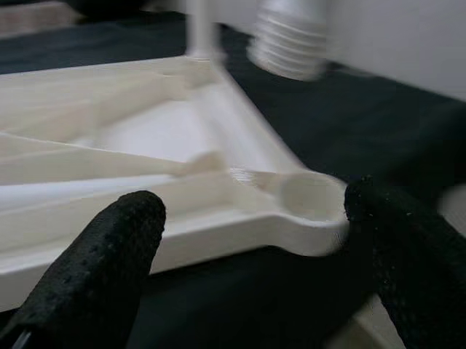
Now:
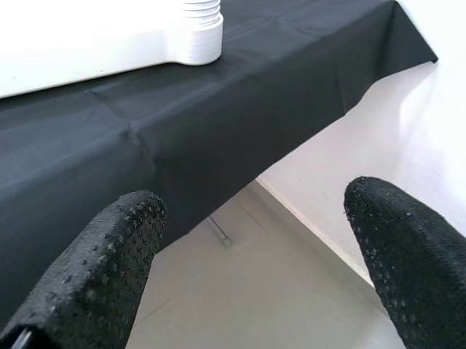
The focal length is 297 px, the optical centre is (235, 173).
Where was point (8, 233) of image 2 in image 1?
out of view
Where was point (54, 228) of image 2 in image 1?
out of view
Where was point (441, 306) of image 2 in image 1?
on the gripper
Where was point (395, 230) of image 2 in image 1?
on the gripper
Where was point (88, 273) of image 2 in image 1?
on the gripper
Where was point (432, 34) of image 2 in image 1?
out of view
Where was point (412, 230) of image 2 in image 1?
on the gripper
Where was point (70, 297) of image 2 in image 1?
on the gripper
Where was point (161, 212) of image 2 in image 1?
on the gripper
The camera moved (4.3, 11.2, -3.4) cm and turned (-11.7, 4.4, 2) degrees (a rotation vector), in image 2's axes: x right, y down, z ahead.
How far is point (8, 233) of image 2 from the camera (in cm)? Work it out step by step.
In image 1: out of view, so can't triangulate
Estimated depth ≈ 19.6 cm
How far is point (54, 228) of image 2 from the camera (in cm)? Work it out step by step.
In image 1: out of view, so can't triangulate
Estimated depth ≈ 21.2 cm
